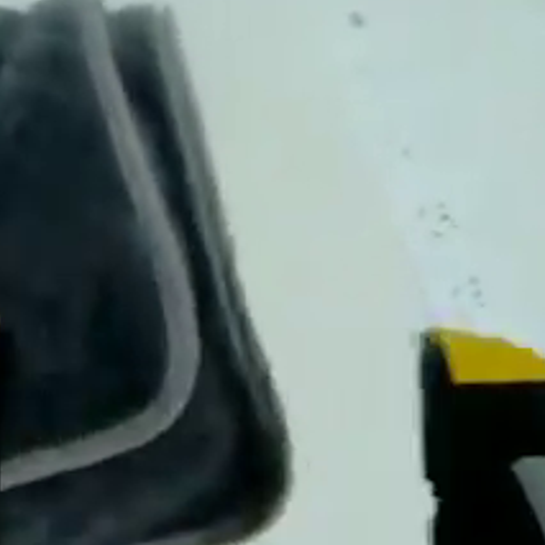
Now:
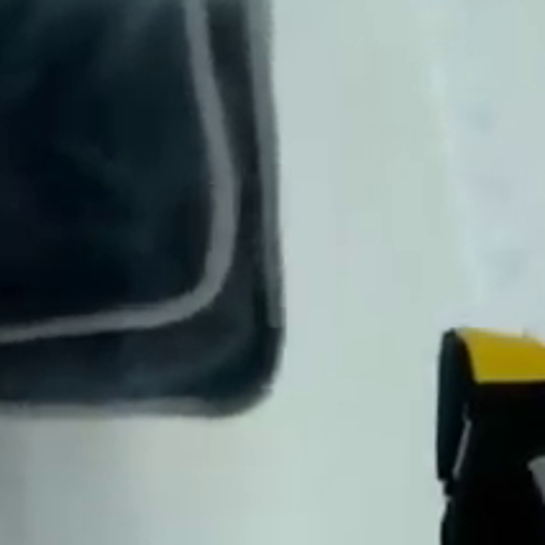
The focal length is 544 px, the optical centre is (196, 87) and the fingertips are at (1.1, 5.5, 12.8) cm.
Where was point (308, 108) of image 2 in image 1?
[237, 153]
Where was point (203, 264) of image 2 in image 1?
[163, 361]
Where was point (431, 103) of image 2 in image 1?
[354, 135]
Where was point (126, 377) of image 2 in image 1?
[94, 524]
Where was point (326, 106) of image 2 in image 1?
[255, 148]
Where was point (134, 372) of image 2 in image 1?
[102, 515]
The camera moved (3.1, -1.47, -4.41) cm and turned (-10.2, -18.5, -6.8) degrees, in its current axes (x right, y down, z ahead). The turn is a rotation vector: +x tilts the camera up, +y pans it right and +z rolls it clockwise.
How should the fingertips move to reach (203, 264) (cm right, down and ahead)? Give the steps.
Match in image 1: (163, 361)
Lens distortion: large, but it has little effect on this depth
Corrected for the turn = (163, 361) rotated by (10.2, 18.5, 6.8) degrees = (312, 258)
Disparity in x = 312 - 203 = 109 px
Pixels from centre = 312 - 196 = 116 px
Depth = (focal length * move right - pixels from centre * move ahead) / disparity = (544 * 3.1 - 116 * (-4.41)) / 109 = (1686.4 - (-511.56)) / 109 = 2197.96 / 109 = 20.2 cm
Right of the camera ≈ 0.3 cm
Down from the camera ≈ 6.8 cm
Offset = (right, down, depth) - fingertips = (0.3, 6.8, 20.2) - (1.1, 5.5, 12.8) = (-0.8, 1.3, 7.4) cm
Between the fingers? no
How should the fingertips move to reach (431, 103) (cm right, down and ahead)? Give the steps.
Match in image 1: (354, 135)
Lens distortion: too large to triangulate
Depth by eye ≈ 26.2 cm
Right of the camera ≈ 12.1 cm
Down from the camera ≈ 0.8 cm
Offset = (right, down, depth) - fingertips = (12.1, 0.8, 26.2) - (1.1, 5.5, 12.8) = (11.0, -4.7, 13.4) cm
Between the fingers? no
